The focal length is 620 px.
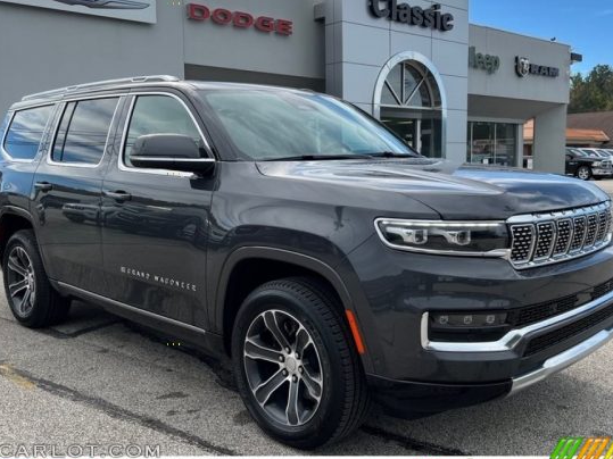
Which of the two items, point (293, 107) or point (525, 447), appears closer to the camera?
point (525, 447)

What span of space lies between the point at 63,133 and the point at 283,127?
2.16 metres

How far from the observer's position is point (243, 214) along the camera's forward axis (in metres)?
3.37

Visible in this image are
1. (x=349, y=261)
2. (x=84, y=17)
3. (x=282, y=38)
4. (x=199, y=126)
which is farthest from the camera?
(x=282, y=38)

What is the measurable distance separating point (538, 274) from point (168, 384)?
254cm

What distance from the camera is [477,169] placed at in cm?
364

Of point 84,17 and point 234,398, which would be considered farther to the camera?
point 84,17

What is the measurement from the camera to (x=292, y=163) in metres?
3.62

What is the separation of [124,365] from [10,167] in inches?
91.2

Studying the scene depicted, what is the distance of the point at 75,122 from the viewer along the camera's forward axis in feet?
16.3

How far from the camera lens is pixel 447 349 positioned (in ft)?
9.09

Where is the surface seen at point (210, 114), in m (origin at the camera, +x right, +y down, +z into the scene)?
(-0.59, -0.72, 3.84)

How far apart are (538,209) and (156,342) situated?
11.0 feet

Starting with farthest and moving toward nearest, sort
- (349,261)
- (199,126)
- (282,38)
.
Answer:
(282,38) → (199,126) → (349,261)

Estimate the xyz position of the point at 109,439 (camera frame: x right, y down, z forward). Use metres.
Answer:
(-1.08, 1.15, 3.43)

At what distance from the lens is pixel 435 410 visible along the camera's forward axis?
9.56ft

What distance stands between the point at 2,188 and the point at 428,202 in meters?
4.40

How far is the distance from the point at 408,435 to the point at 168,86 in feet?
8.74

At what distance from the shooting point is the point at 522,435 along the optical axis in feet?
11.3

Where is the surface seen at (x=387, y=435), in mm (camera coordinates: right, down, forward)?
(450, 1151, 3483)

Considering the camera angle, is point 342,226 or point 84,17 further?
point 84,17

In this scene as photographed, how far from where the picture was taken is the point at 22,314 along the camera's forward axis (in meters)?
5.61

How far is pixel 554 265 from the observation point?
306 cm
